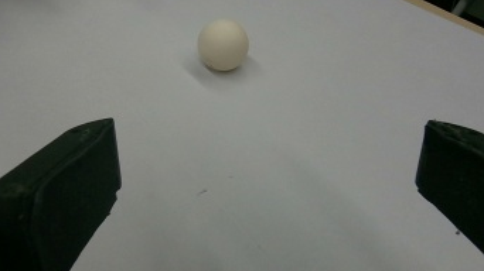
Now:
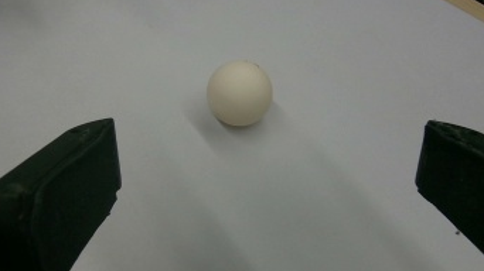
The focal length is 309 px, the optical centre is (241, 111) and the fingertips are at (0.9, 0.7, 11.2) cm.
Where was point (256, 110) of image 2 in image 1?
[236, 56]
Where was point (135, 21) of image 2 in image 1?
[136, 7]
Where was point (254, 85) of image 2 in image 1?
[233, 36]
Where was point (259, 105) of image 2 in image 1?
[238, 51]
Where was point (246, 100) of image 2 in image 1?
[228, 49]
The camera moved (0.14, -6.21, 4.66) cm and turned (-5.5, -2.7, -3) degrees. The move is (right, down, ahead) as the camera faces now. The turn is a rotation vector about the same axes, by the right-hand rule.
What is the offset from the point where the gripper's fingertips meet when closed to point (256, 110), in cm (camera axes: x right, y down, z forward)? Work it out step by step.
In image 1: (236, 56)
Lens distortion: small
Without the rotation = (236, 56) rotated by (5.5, 2.7, 3) degrees = (254, 25)
Shift in y = 25 - 110 = -85 px
Pixels from centre = 25 - 111 = -86 px
Depth = (focal length * move down - pixels from centre * move ahead) / shift = (309 * (-6.21) - (-86) * 4.66) / (-85) = (-1918.89 - (-400.76)) / (-85) = -1518.13 / (-85) = 17.9 cm
Right of the camera = (x - centre x) * depth / focal length = (256 - 241) * 17.9 / 309 = 0.9 cm
Down from the camera = (y - centre y) * depth / focal length = (110 - 111) * 17.9 / 309 = -0.1 cm
Offset = (right, down, depth) - fingertips = (0.9, -0.1, 17.9) - (0.9, 0.7, 11.2) = (0.0, -0.8, 6.7) cm
Between the fingers? no
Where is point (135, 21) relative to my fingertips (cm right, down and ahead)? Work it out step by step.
In image 1: (136, 7)
Lens distortion: small
Without the rotation = (136, 7) rotated by (5.5, 2.7, 3) degrees = (155, -31)
Shift in y = -31 - 21 = -52 px
Pixels from centre = -31 - 111 = -142 px
Depth = (focal length * move down - pixels from centre * move ahead) / shift = (309 * (-6.21) - (-142) * 4.66) / (-52) = (-1918.89 - (-661.72)) / (-52) = -1257.17 / (-52) = 24.2 cm
Right of the camera = (x - centre x) * depth / focal length = (135 - 241) * 24.2 / 309 = -8.3 cm
Down from the camera = (y - centre y) * depth / focal length = (21 - 111) * 24.2 / 309 = -7.0 cm
Offset = (right, down, depth) - fingertips = (-8.3, -7.0, 24.2) - (0.9, 0.7, 11.2) = (-9.2, -7.7, 13.0) cm
Between the fingers? no
